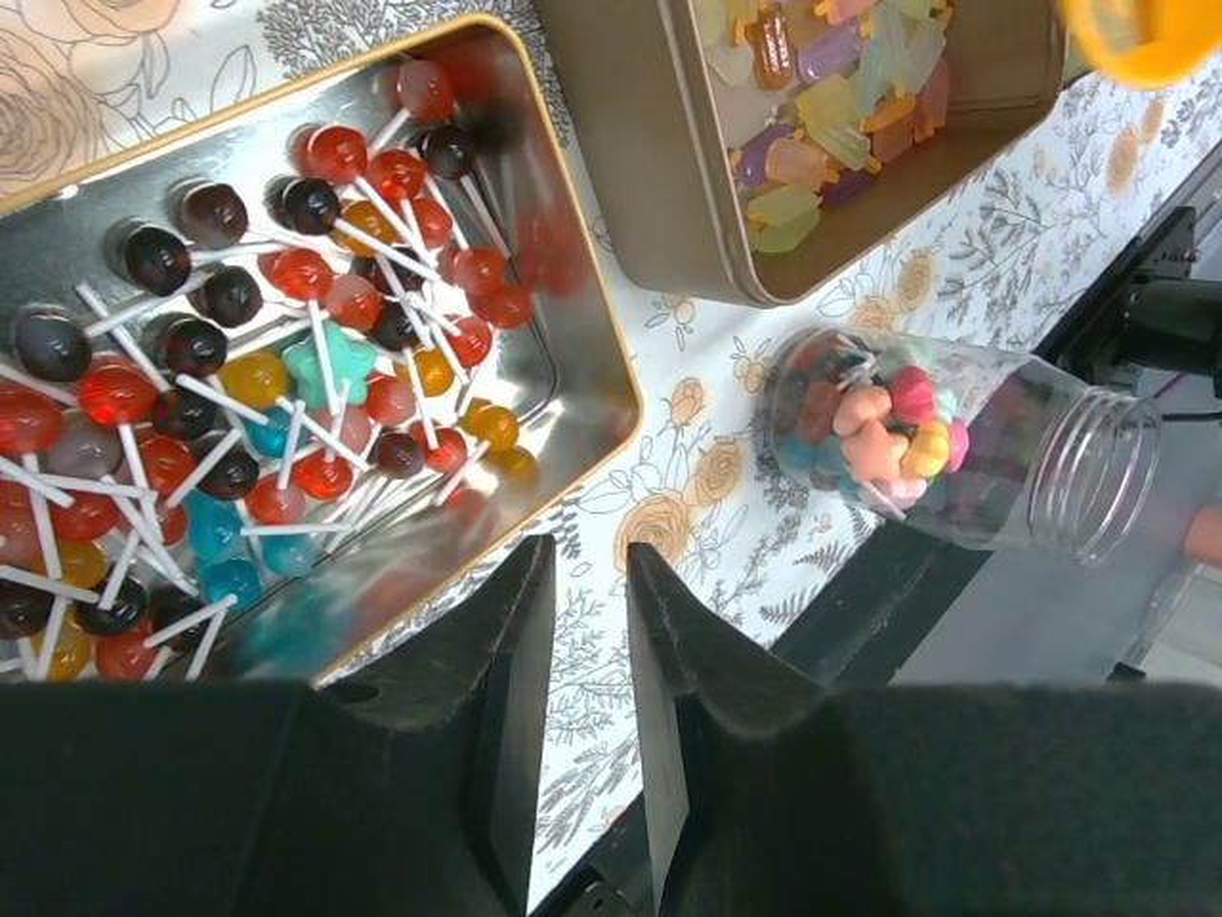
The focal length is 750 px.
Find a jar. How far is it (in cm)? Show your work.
Location: (978, 447)
Opposite edges: (944, 539), (976, 349)
Apparent size = sqrt((976 - 944)^2 + (539 - 349)^2) = 193 px
Real size: about 7.1 cm
Distance = focal length * real size / apparent size = 750 * 7.1 / 193 = 27.6 cm
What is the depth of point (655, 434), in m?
0.29
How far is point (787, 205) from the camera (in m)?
0.27
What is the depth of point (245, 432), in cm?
19.5
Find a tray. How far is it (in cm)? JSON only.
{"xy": [562, 373], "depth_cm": 24.5}
